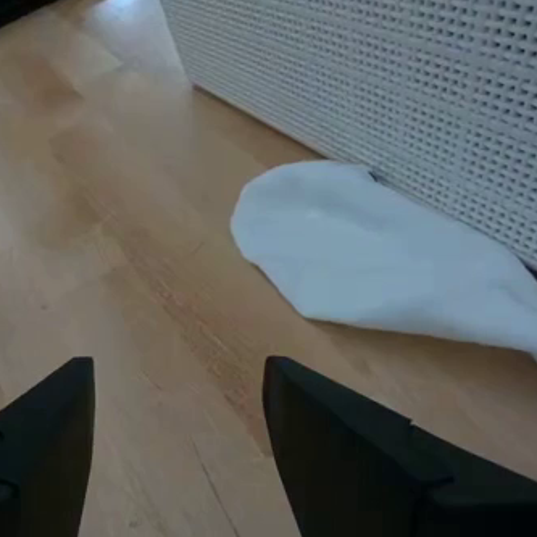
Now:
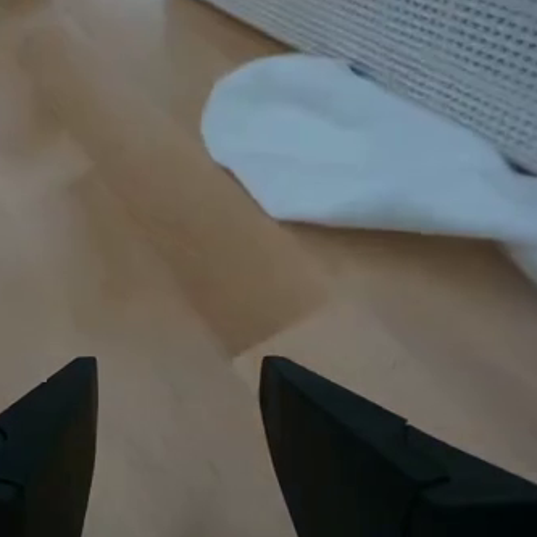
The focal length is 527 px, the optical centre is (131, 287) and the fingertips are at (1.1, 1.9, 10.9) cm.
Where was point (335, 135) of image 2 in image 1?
[359, 239]
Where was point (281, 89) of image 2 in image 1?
[306, 192]
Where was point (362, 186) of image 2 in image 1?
[387, 290]
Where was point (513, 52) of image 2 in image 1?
[524, 174]
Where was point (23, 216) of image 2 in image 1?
[61, 308]
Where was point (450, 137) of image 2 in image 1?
[470, 246]
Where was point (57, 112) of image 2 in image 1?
[93, 205]
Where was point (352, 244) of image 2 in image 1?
[381, 345]
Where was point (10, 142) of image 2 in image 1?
[48, 233]
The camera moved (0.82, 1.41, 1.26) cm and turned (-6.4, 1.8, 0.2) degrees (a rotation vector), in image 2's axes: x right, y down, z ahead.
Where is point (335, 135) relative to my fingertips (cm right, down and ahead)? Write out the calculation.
Match in image 1: (359, 239)
Lens distortion: small
With the camera's turn undone = (359, 239) rotated by (6.4, -1.8, -0.2) degrees = (343, 179)
Disparity in y = 179 − 135 = 44 px
Pixels from centre = 179 − 287 = -108 px
Depth = (focal length × move down − pixels from centre × move ahead) ÷ disparity = (527 × 1.41 − (-108) × 1.26) ÷ 44 = (743.07 − (-136.08)) ÷ 44 = 879.15 ÷ 44 = 20.0 cm
Right of the camera = (x − centre x) × depth ÷ focal length = (335 − 131) × 20.0 ÷ 527 = 7.7 cm
Down from the camera = (y − centre y) × depth ÷ focal length = (135 − 287) × 20.0 ÷ 527 = -5.8 cm
From the fingertips = (right, down, depth) − fingertips = (7.7, -5.8, 20.0) − (1.1, 1.9, 10.9) = (6.6, -7.7, 9.1) cm
Between the fingers? no
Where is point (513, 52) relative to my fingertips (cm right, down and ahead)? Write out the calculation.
Match in image 1: (524, 174)
Lens distortion: small
With the camera's turn undone = (524, 174) rotated by (6.4, -1.8, -0.2) degrees = (510, 113)
Disparity in y = 113 − 52 = 61 px
Pixels from centre = 113 − 287 = -174 px
Depth = (focal length × move down − pixels from centre × move ahead) ÷ disparity = (527 × 1.41 − (-174) × 1.26) ÷ 61 = (743.07 − (-219.24)) ÷ 61 = 962.31 ÷ 61 = 15.8 cm
Right of the camera ≈ 11.6 cm
Down from the camera ≈ -7.2 cm
From the fingertips = (right, down, depth) − fingertips = (11.6, -7.2, 15.8) − (1.1, 1.9, 10.9) = (10.5, -9.1, 4.9) cm
Between the fingers? no
